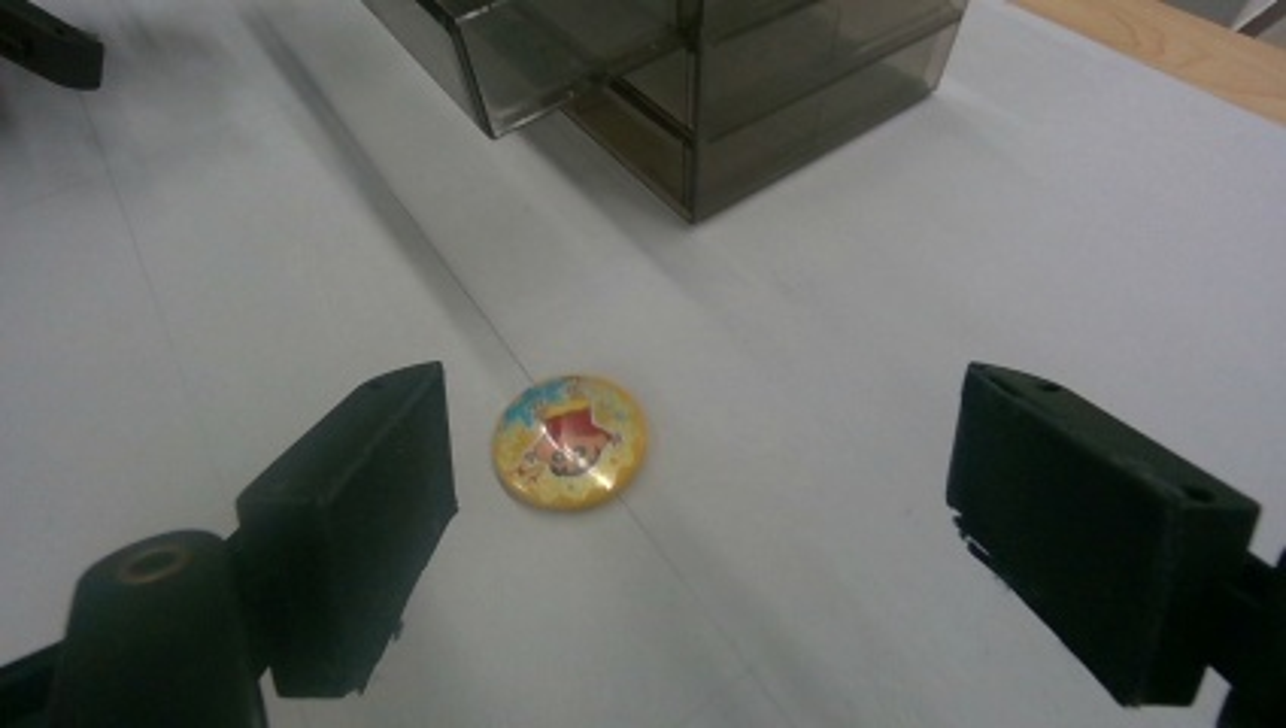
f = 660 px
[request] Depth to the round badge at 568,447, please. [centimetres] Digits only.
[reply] 18.6
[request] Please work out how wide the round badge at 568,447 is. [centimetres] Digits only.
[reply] 4.3
